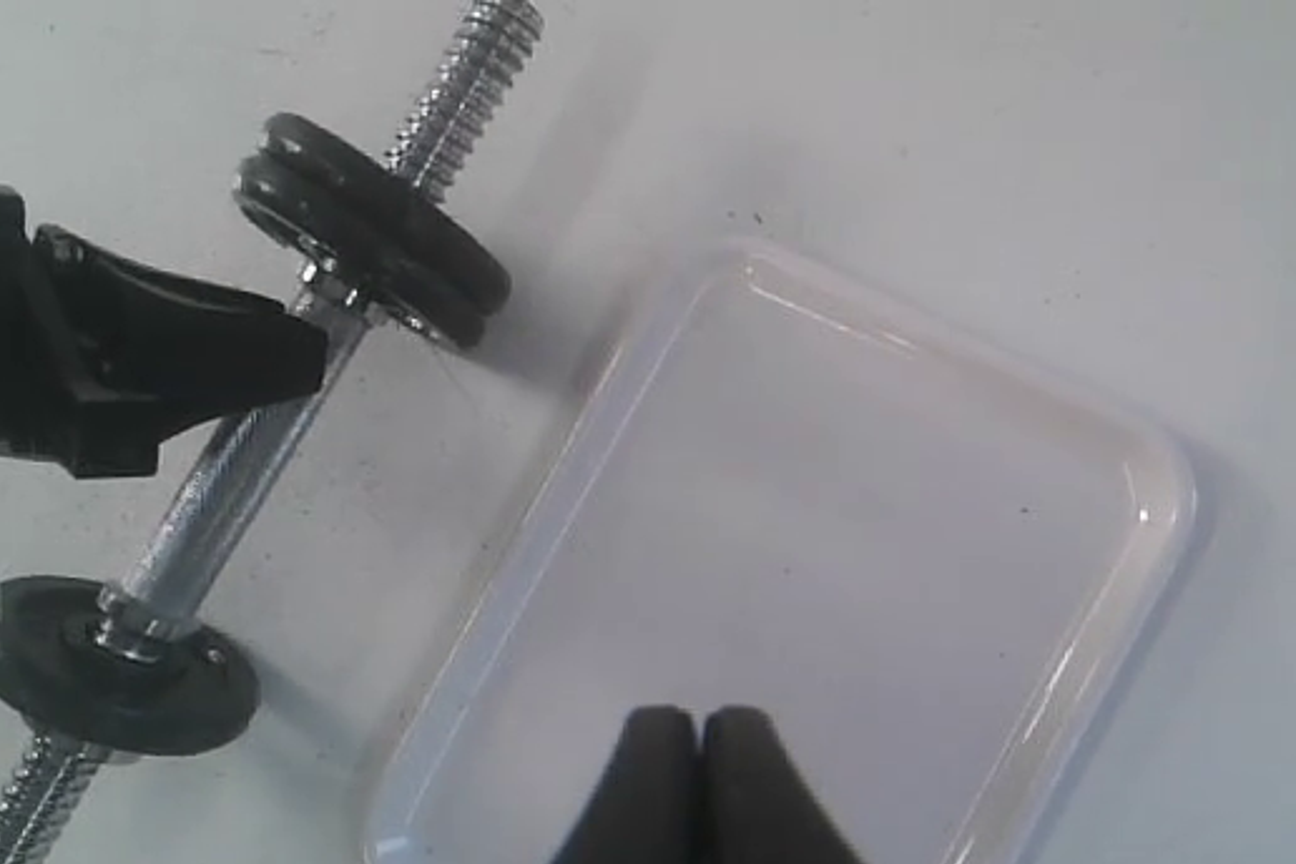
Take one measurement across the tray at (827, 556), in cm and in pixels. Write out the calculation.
Actual size ≈ 20.7 cm
Edge pixels: (516, 531), (1042, 815)
Apparent size = √((1042 − 516)² + (815 − 531)²) = 598 px
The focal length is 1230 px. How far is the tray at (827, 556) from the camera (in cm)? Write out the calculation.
Depth = focal length × actual size ÷ apparent size = 1230 × 20.7 ÷ 598 = 42.6 cm
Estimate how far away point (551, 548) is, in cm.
45.2
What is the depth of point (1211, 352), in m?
0.423
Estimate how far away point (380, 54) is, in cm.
51.2
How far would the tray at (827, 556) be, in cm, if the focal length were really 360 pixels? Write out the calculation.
Depth = focal length × actual size ÷ apparent size = 360 × 20.7 ÷ 598 = 12.5 cm
